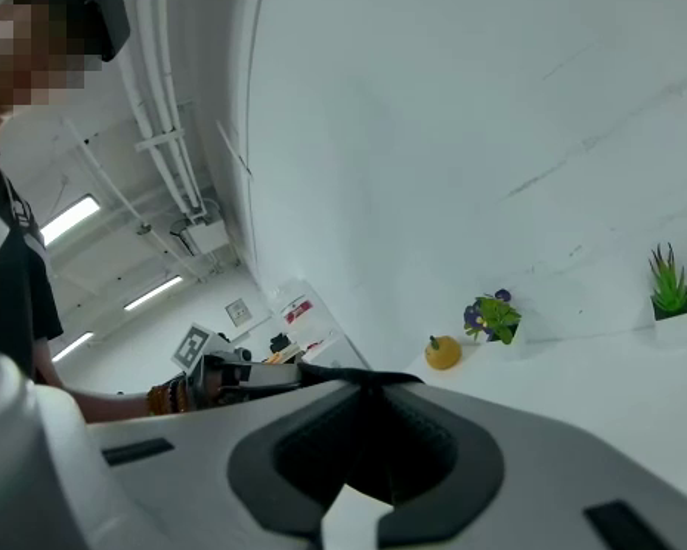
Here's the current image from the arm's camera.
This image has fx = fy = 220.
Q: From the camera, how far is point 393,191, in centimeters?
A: About 51.8 cm from the camera.
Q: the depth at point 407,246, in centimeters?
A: The camera is 57.6 cm from point 407,246.
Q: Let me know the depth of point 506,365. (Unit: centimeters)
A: It's about 38.3 cm away.
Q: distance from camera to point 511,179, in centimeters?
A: It's about 28.4 cm away.
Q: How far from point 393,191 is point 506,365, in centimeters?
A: They're about 48.1 cm apart.
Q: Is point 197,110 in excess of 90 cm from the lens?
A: yes
